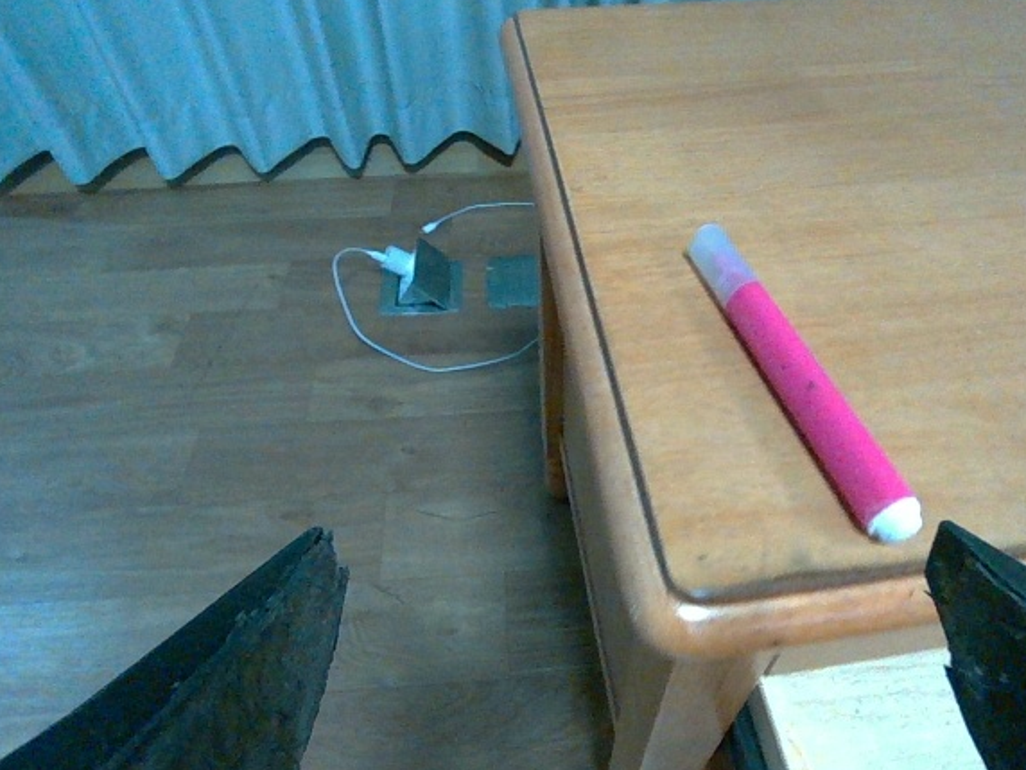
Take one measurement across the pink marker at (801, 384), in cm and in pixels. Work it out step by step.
True size ≈ 1.6 cm
Edges: (781, 400), (823, 369)
Size in pixels = sqrt((823 - 781)^2 + (400 - 369)^2) = 52 px
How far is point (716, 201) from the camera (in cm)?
30.9
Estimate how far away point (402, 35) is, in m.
1.10
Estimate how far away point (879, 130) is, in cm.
35.5
